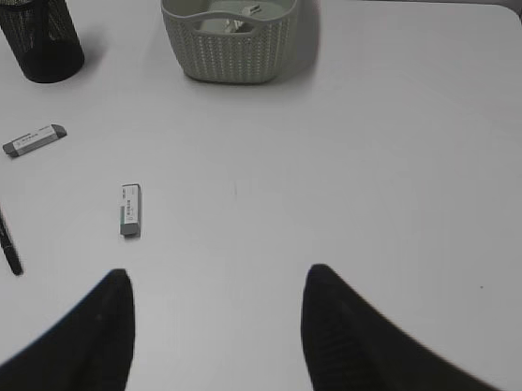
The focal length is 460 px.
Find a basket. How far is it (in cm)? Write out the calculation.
Position in the image: (250, 56)
Edge pixels: (171, 42), (292, 42)
Size in pixels = 292 - 171 = 121 px
Physical size: about 13.1 cm
Distance = focal length * physical size / size in pixels = 460 * 13.1 / 121 = 49.8 cm
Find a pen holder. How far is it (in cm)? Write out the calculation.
Position in the image: (37, 27)
Edge pixels: (10, 47), (70, 18)
Size in pixels = sqrt((70 - 10)^2 + (47 - 18)^2) = 67 px
Physical size: about 7.5 cm
Distance = focal length * physical size / size in pixels = 460 * 7.5 / 67 = 51.5 cm
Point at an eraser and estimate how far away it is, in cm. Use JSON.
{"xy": [131, 191], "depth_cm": 43.4}
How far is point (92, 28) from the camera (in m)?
0.61
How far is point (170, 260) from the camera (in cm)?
39.6
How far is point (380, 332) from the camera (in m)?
0.09
